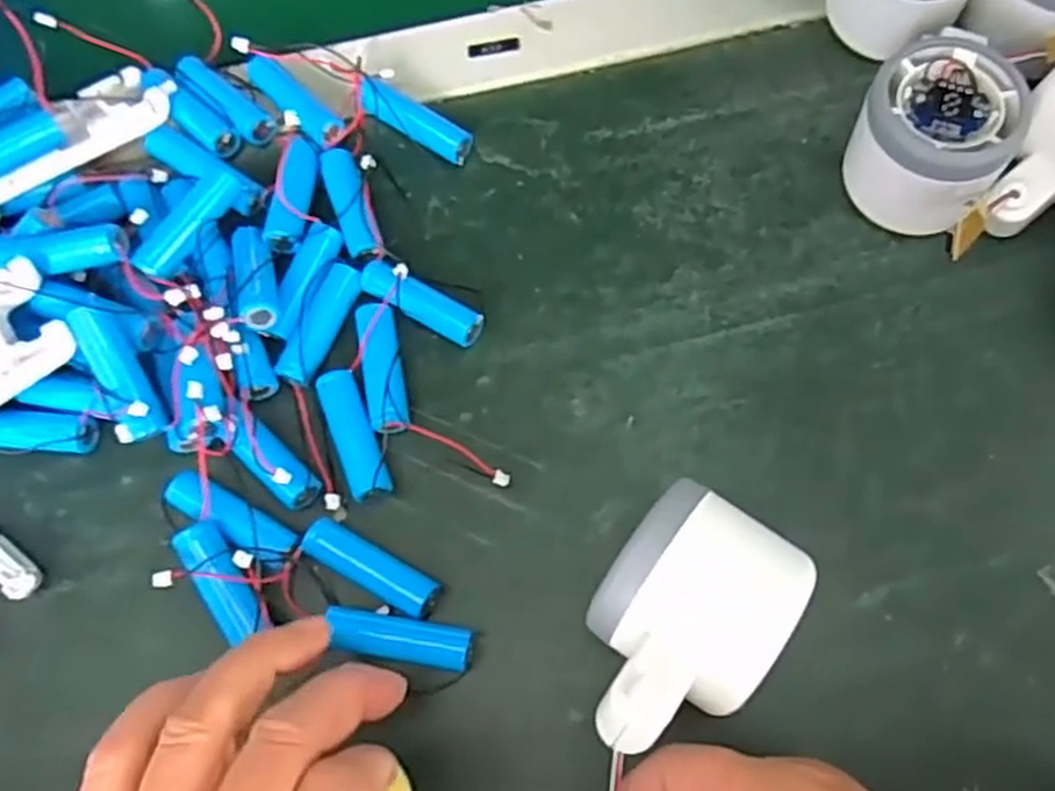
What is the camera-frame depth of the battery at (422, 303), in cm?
32.1
